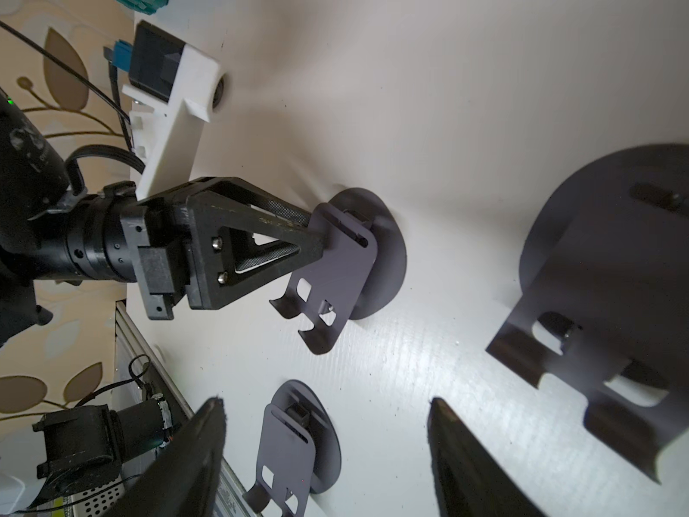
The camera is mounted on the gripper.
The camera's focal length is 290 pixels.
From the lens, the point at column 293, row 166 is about 9 inches away.
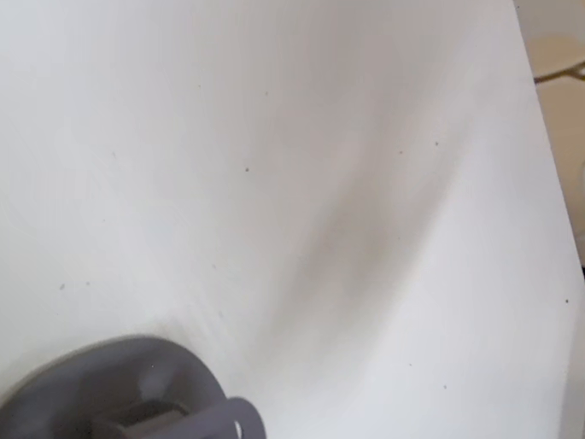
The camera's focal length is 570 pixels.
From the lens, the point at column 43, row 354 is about 4 inches away.
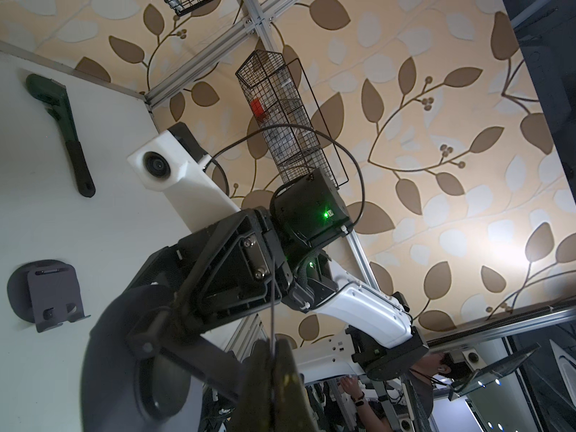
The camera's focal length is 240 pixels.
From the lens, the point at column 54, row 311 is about 12 inches away.
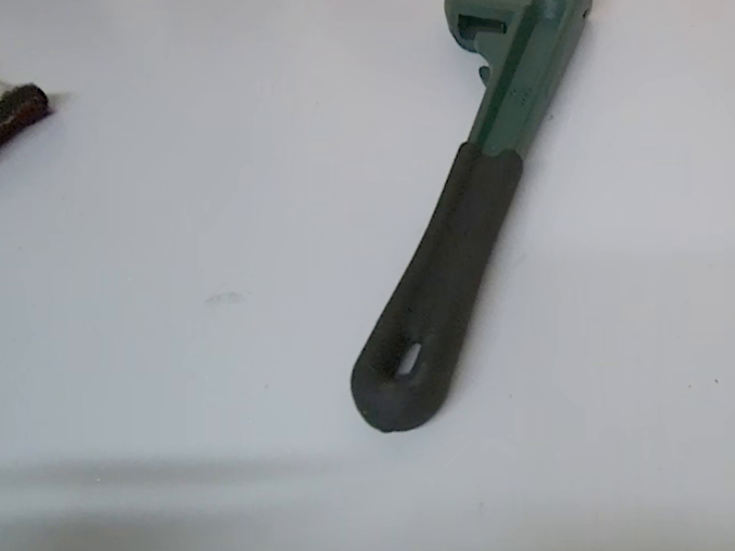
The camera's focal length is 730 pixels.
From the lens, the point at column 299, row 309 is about 10 inches away.
